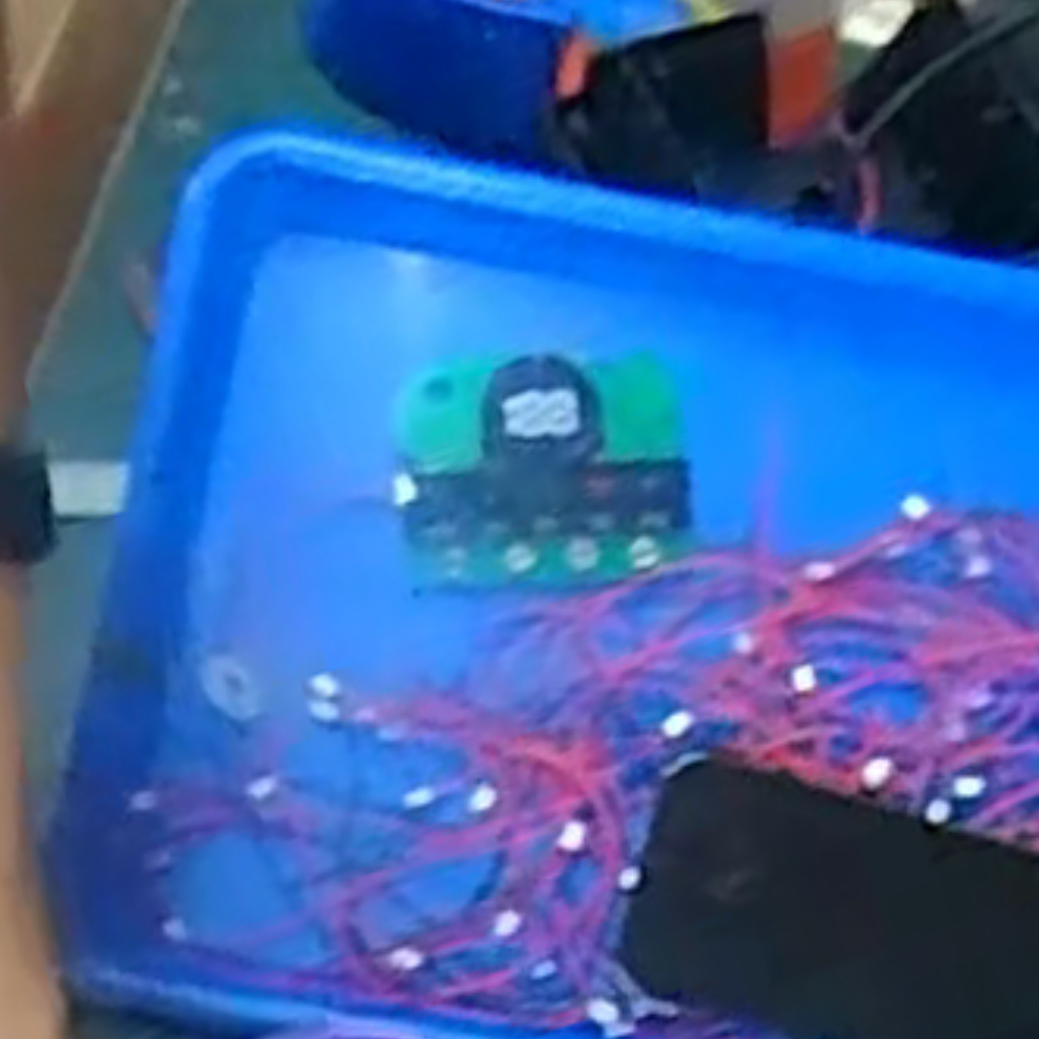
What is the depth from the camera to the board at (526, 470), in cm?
65.1
